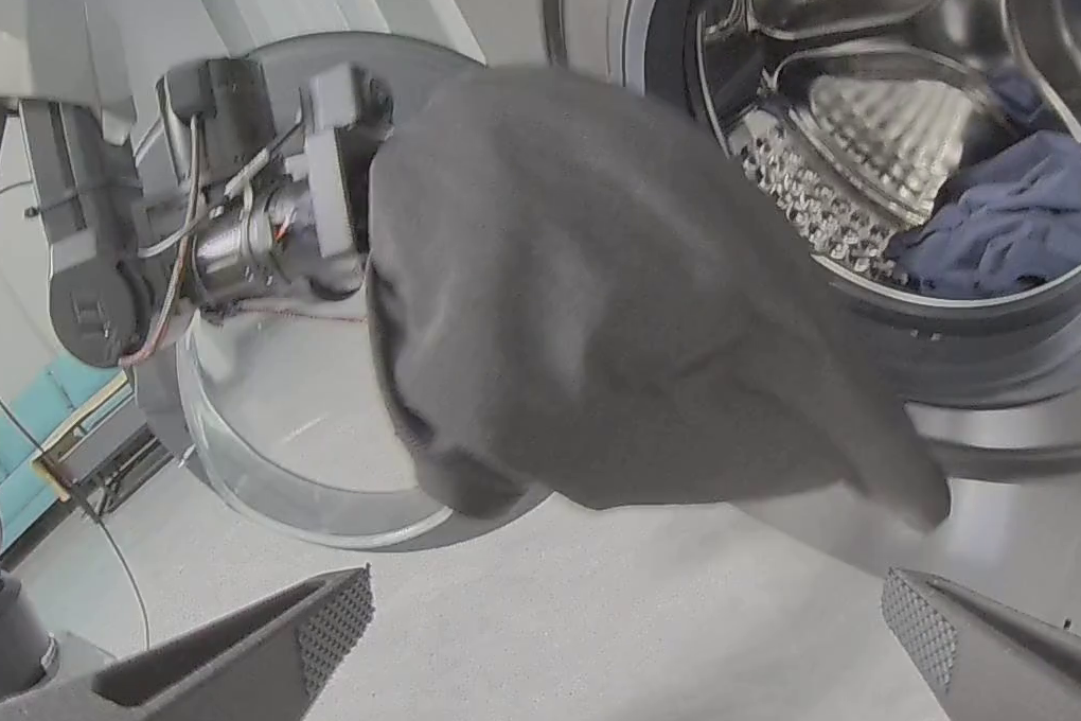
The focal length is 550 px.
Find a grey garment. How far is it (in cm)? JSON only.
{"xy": [603, 318], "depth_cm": 14.1}
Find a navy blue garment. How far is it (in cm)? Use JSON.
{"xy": [1020, 216], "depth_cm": 34.9}
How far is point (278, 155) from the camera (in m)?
0.24
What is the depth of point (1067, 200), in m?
0.33
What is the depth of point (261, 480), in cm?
42.0
